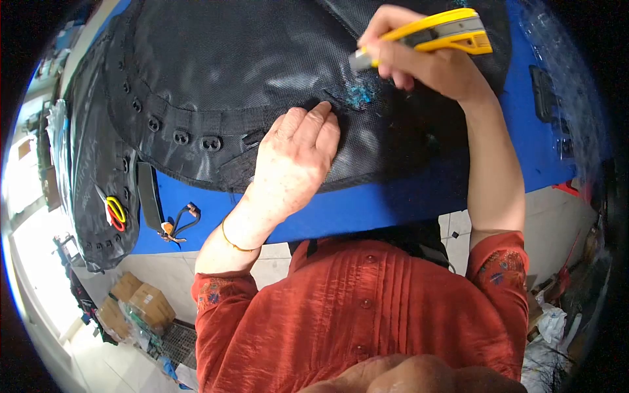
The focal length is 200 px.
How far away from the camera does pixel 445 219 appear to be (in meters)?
0.963

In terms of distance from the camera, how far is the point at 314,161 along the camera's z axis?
18.4 centimetres

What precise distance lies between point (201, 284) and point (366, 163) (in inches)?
12.65

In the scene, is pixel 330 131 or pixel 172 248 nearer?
pixel 330 131

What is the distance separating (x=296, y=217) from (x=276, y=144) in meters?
0.132

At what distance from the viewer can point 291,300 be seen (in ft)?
0.734

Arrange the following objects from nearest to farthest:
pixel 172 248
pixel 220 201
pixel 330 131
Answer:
pixel 330 131 < pixel 220 201 < pixel 172 248

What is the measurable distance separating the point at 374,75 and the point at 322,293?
27.0cm

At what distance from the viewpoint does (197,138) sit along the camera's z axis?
0.267m

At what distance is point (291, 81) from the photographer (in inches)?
8.74

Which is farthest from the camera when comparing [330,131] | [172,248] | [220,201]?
[172,248]

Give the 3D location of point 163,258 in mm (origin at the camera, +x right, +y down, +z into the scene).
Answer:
(-1712, 621, 1785)

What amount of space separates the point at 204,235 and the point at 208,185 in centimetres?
11.7

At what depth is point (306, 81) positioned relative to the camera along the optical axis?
0.723ft

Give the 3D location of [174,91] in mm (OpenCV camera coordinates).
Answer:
(-238, -196, 244)

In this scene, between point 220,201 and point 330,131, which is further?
point 220,201

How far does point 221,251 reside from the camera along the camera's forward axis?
0.889 feet

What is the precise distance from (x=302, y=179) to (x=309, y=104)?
4.27 inches

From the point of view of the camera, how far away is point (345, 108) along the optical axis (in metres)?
0.227

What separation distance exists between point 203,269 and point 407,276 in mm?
316

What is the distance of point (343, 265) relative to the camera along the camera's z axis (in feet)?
0.810

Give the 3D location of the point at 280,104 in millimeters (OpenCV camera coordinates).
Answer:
(-40, -129, 232)
